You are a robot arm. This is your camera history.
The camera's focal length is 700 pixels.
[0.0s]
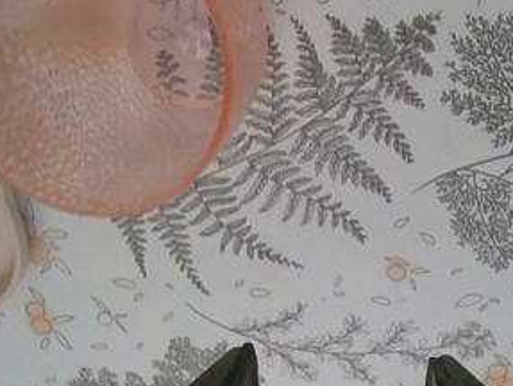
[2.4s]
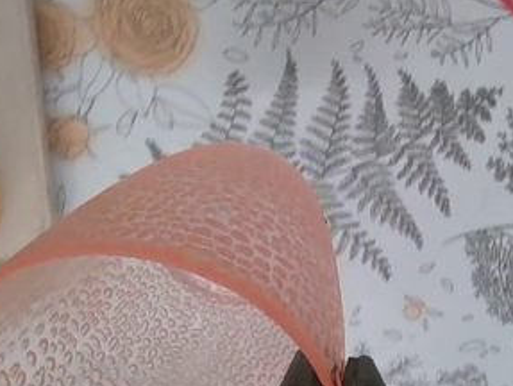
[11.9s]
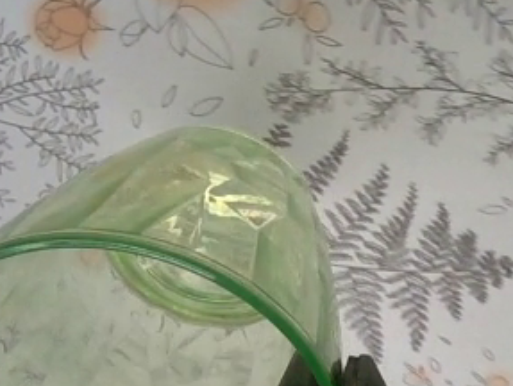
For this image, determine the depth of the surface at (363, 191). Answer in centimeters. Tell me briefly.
Roughly 25.7 centimetres from the viewpoint.
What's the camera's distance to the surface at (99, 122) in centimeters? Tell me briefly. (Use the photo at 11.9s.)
That's 27.0 centimetres.
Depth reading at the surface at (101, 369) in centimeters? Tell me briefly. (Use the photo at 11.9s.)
Around 16.8 centimetres.
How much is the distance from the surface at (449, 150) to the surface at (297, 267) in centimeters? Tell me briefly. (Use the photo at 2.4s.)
I get 15.7 centimetres.
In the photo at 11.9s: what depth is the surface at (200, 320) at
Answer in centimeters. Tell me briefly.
18.8 centimetres, roughly.
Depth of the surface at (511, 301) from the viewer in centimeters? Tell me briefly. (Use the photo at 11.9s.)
I'd estimate 25.8 centimetres.
